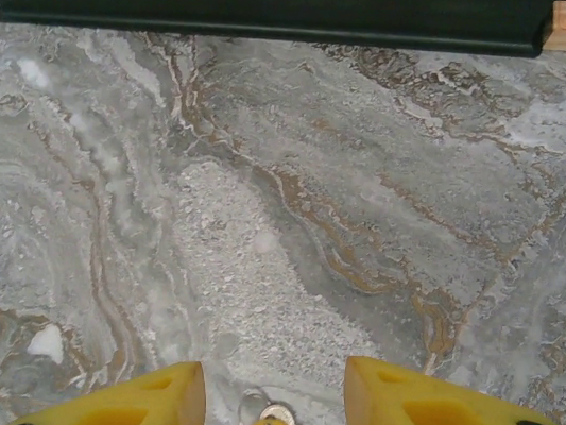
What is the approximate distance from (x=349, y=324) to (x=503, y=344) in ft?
0.228

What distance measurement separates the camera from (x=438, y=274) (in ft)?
0.666

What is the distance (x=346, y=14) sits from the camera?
23.5 cm

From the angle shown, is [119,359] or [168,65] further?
[168,65]

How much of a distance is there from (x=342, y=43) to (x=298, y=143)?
2.77 inches

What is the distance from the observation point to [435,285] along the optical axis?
0.201 metres

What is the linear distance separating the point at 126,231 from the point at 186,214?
0.115ft

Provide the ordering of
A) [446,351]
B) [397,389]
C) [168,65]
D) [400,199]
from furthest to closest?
[168,65], [400,199], [446,351], [397,389]

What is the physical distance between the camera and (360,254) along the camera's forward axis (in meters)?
0.210

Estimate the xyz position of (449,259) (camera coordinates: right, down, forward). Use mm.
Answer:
(81, 23, 204)

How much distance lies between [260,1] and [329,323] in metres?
0.181

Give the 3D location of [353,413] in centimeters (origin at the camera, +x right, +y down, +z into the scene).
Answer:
(1.5, 4.2, 8.6)

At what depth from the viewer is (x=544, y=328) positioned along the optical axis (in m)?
0.190

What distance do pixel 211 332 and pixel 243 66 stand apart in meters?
0.158

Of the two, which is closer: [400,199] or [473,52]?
[400,199]

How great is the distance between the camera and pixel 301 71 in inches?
9.82

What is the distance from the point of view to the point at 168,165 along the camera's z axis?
0.785ft

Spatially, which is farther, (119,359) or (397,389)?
(119,359)

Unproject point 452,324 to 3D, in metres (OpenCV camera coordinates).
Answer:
(0.079, 0.053, 0.195)

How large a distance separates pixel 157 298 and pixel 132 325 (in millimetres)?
19

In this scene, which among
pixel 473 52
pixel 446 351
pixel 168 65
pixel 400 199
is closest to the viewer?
pixel 446 351

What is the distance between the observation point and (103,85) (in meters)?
0.263

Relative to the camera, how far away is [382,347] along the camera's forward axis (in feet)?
0.639
